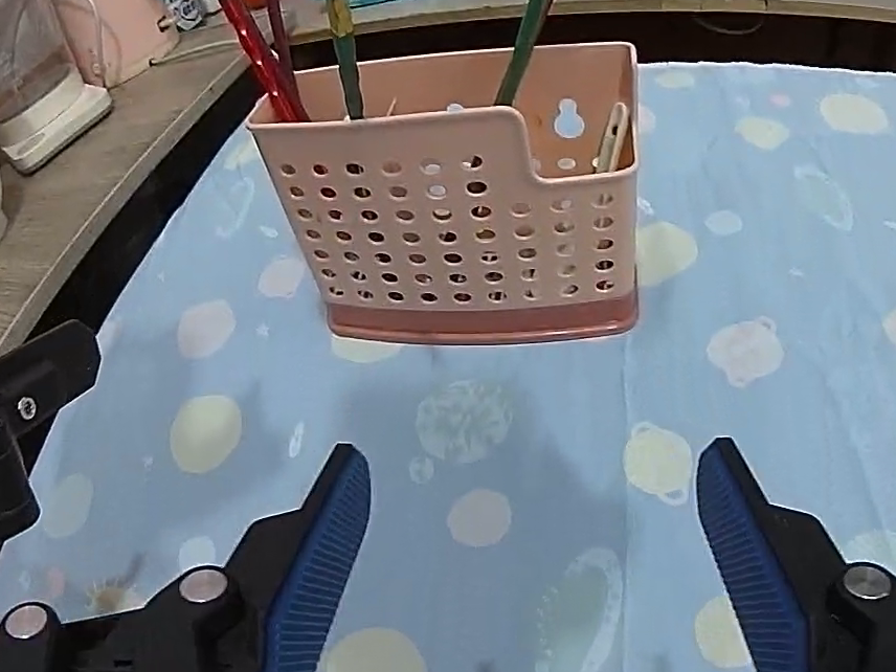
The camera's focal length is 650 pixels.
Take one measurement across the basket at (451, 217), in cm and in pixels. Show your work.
Actual size ≈ 15.9 cm
Edge pixels: (439, 55), (459, 344)
Size in the image = √((459 − 439)² + (344 − 55)²) = 290 px
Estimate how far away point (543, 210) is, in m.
0.303
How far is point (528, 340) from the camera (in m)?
0.361
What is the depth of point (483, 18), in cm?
68.7
